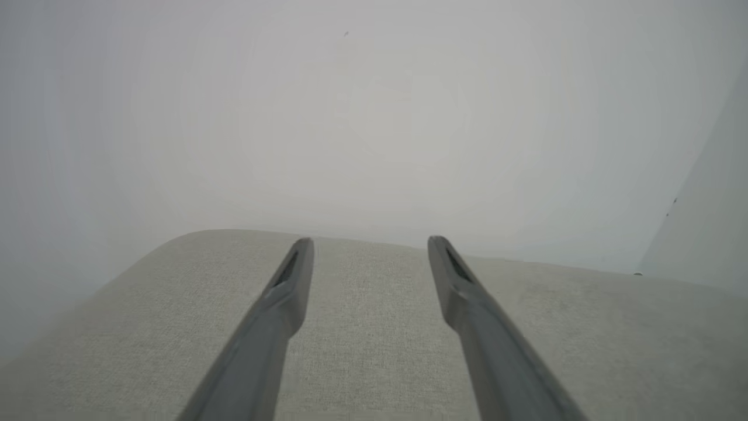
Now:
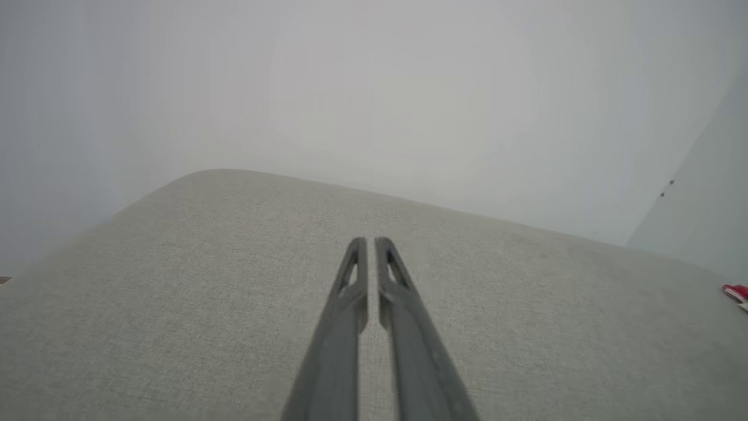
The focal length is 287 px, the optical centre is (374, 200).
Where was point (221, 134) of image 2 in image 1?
[201, 189]
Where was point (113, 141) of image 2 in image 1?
[87, 205]
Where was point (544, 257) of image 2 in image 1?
[564, 310]
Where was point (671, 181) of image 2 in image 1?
[674, 194]
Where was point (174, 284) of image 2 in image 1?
[141, 401]
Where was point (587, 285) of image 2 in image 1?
[617, 342]
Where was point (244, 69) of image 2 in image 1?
[221, 121]
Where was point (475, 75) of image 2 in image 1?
[464, 107]
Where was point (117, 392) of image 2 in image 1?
out of view
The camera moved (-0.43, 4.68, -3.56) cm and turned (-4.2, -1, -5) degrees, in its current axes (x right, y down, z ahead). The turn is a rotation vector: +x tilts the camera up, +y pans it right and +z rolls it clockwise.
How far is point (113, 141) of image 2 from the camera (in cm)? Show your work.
Same point in image 1: (87, 205)
Lens distortion: too large to triangulate
Depth by eye ≈ 59.8 cm
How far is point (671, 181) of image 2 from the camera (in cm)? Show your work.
Same point in image 1: (674, 194)
Lens distortion: too large to triangulate
Depth by eye ≈ 64.4 cm
